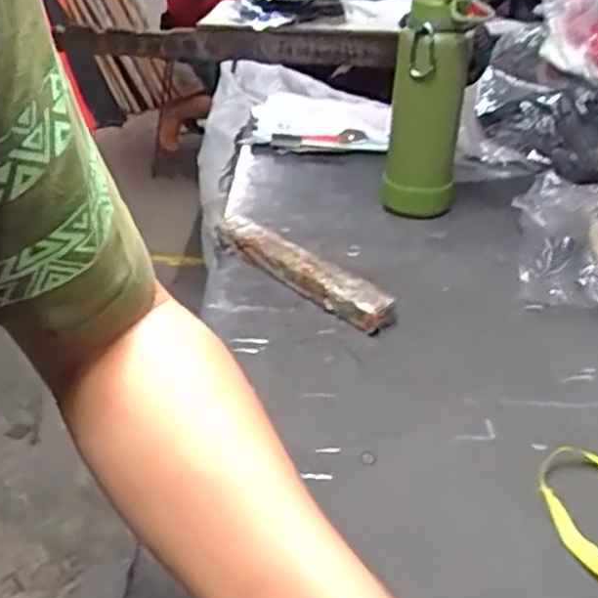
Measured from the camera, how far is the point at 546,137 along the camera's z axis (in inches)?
48.90

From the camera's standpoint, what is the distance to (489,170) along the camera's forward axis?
120.2cm

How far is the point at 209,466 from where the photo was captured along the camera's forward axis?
31.1cm

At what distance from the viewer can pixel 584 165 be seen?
1.237m

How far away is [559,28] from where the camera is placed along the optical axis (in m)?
1.298

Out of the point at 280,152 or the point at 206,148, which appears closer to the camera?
the point at 280,152

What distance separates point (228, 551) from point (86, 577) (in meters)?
1.436

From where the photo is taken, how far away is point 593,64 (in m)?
1.267

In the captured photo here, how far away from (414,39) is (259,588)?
832 millimetres

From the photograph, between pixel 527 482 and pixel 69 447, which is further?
pixel 69 447

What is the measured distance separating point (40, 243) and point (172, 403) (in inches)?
3.66

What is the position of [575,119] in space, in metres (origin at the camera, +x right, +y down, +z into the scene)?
(0.446, -0.290, 1.186)

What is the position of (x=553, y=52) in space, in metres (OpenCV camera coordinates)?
(0.458, -0.444, 1.320)

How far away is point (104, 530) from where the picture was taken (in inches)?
64.36

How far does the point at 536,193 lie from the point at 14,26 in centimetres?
92.5

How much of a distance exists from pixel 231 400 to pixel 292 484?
52mm

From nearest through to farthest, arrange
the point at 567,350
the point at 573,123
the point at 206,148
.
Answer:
the point at 567,350 < the point at 573,123 < the point at 206,148

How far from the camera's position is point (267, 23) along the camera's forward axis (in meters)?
2.725

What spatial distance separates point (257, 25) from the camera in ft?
9.054

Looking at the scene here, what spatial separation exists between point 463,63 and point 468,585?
28.06 inches

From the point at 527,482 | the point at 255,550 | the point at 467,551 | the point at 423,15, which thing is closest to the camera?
the point at 255,550

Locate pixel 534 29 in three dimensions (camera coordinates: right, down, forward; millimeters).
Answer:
(459, -524, 1425)

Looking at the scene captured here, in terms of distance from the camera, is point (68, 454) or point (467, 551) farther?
point (68, 454)
